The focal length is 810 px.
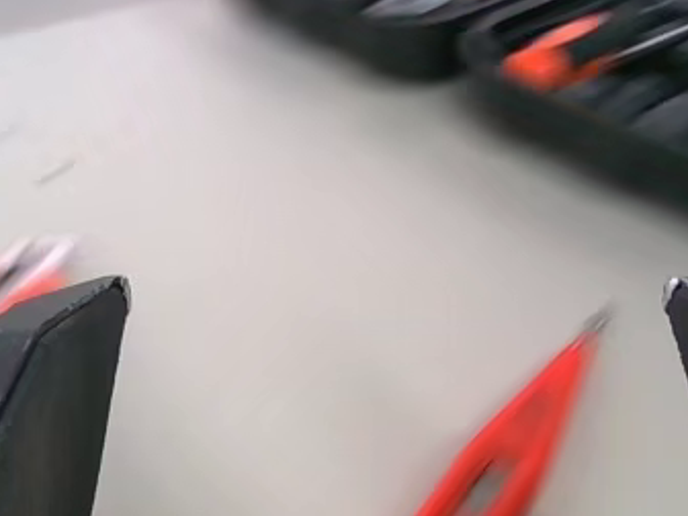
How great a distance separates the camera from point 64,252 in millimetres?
207

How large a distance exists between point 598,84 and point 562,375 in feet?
0.408

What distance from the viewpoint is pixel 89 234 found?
0.704 ft

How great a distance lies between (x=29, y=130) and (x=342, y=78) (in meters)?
0.107

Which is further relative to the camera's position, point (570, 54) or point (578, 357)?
point (570, 54)

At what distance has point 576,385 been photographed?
17.1cm

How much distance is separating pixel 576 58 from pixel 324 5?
99mm

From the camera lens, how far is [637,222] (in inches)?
8.96

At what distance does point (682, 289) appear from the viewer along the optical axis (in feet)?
0.335

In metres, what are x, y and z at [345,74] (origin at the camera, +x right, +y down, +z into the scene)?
(0.000, -0.066, 0.291)

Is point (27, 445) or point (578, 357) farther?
point (578, 357)

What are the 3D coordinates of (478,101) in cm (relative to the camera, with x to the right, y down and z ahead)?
(4.5, -5.3, 27.4)

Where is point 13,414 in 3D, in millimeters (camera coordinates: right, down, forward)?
(-28, 13, 67)

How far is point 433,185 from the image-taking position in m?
0.239

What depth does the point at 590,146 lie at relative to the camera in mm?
246

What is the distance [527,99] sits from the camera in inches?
10.06

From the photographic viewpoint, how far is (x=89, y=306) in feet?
0.285

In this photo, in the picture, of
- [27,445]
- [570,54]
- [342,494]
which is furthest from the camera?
[570,54]

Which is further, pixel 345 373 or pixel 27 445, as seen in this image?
pixel 345 373

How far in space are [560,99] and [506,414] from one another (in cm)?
12.2

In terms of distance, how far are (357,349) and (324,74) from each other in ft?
0.453

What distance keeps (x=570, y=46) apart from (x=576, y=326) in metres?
0.123

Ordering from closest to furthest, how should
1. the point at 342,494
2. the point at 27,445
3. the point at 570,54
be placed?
the point at 27,445, the point at 342,494, the point at 570,54
